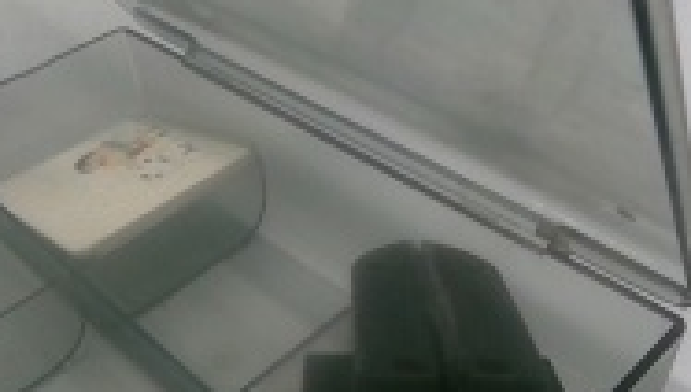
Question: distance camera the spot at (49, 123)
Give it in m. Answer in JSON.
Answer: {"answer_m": 0.238}

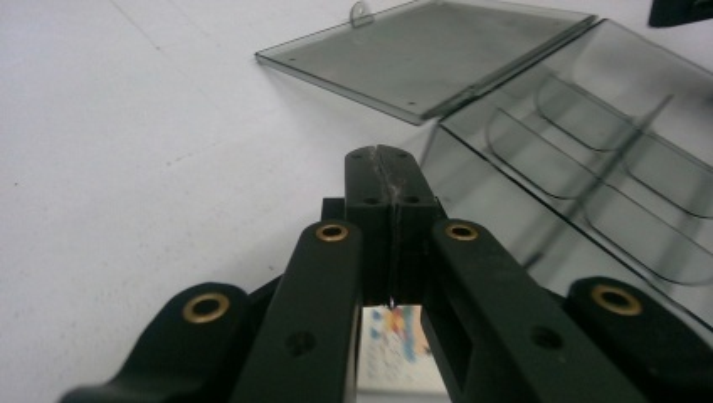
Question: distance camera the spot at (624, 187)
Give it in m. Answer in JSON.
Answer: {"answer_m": 0.204}

